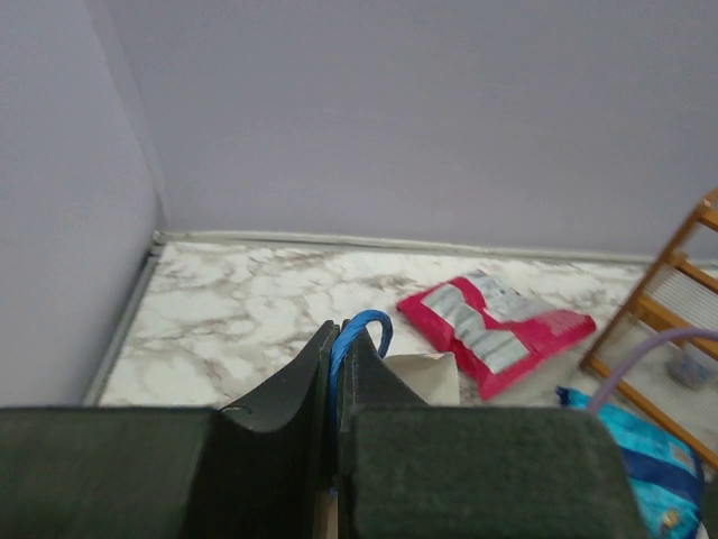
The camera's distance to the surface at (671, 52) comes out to 62.7 cm.
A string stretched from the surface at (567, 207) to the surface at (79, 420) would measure 88.4 cm.
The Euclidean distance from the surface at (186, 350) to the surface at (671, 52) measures 81.2 cm.
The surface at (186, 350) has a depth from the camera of 61.2 cm.
